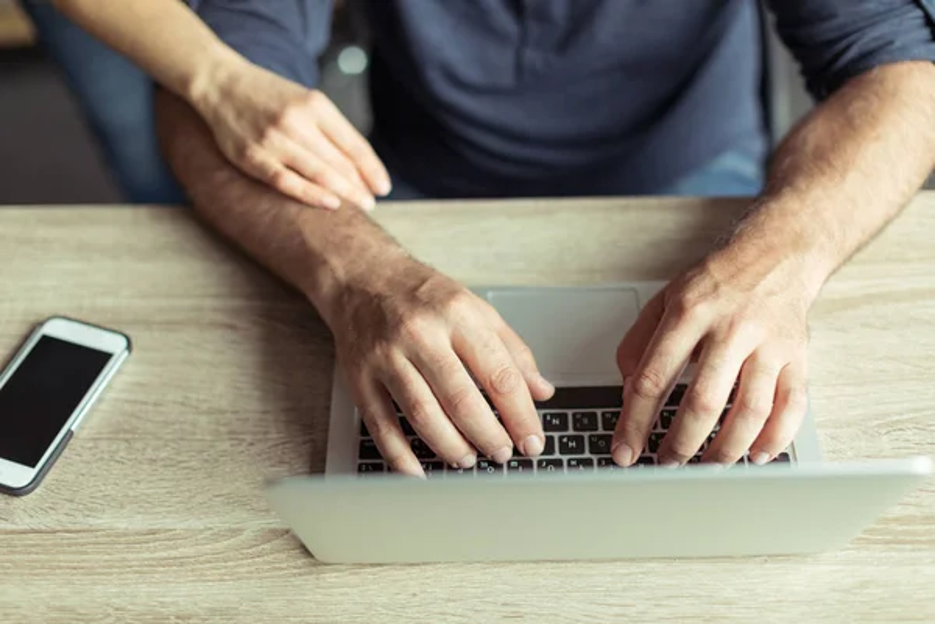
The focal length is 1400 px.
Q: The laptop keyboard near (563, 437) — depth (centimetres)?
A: 86.6 cm
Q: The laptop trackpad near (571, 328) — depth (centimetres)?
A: 93.1 cm
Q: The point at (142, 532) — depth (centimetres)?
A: 85.6 cm
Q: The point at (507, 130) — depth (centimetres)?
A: 118.3 cm
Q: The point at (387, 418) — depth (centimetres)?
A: 86.0 cm
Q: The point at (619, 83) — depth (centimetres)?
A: 115.6 cm
